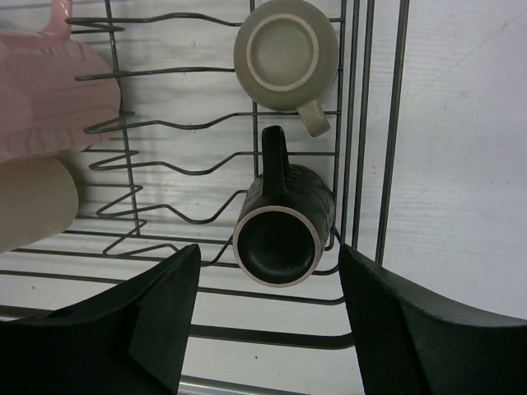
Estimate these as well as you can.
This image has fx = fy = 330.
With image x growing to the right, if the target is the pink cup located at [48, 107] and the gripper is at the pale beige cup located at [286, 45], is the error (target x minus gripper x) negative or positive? negative
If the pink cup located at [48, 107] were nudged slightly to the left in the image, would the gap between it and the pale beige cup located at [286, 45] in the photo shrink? no
